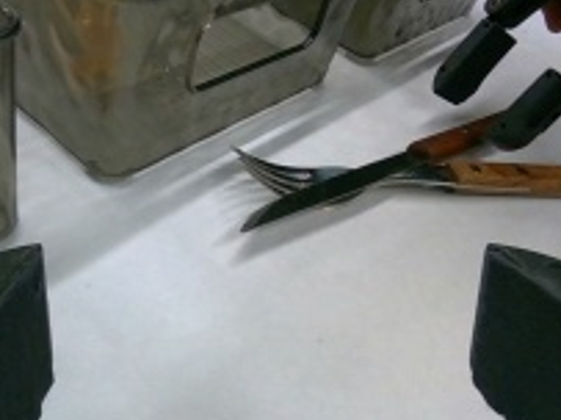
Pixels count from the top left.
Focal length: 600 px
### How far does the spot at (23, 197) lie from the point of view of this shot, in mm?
approx. 207 mm

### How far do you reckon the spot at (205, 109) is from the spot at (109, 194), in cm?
approx. 5.3 cm

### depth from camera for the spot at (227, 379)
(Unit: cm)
approx. 18.0 cm

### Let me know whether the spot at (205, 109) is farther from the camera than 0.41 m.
no

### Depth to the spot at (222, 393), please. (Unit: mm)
approx. 176 mm

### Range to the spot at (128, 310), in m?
approx. 0.187 m

